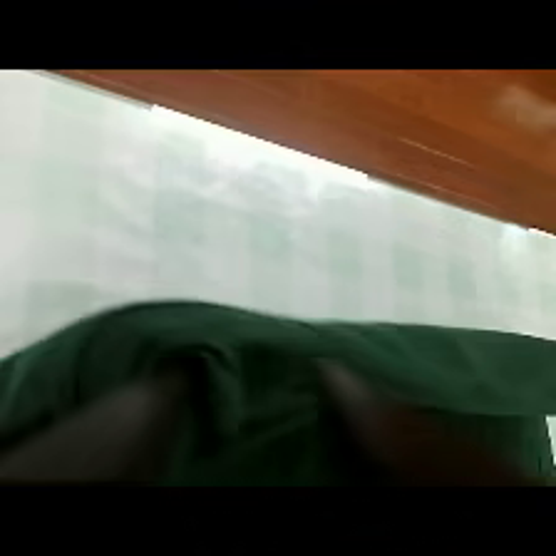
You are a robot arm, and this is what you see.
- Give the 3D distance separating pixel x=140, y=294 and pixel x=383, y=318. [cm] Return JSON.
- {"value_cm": 22.0}
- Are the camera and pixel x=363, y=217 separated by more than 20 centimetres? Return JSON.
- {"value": true}
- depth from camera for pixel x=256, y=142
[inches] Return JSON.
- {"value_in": 18.5}
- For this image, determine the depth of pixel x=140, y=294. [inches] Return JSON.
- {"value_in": 15.2}
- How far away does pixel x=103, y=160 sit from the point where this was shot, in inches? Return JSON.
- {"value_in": 15.4}
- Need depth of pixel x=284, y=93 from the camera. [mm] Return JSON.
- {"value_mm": 498}
